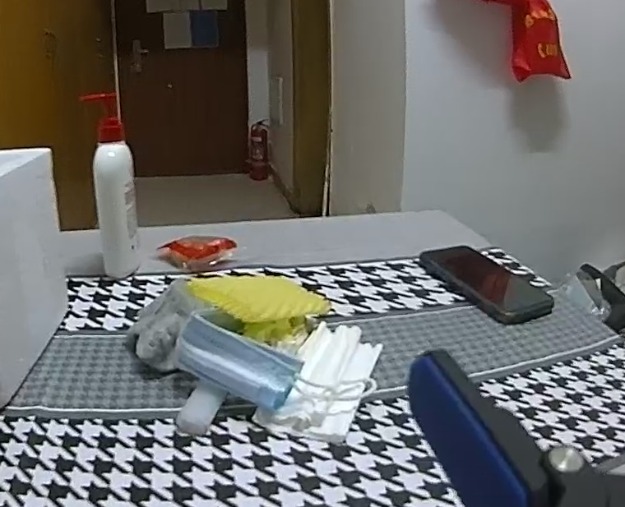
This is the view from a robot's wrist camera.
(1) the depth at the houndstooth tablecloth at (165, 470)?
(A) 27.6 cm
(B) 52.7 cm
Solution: A
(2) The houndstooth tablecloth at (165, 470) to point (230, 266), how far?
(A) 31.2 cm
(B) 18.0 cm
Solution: A
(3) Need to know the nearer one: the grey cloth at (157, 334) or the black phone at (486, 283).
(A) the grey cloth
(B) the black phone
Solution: A
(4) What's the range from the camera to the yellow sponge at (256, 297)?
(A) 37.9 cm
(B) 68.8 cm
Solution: A
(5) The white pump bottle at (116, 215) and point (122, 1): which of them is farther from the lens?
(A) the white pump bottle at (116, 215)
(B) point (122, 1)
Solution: B
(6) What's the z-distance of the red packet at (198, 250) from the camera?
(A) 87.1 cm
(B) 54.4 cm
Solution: B
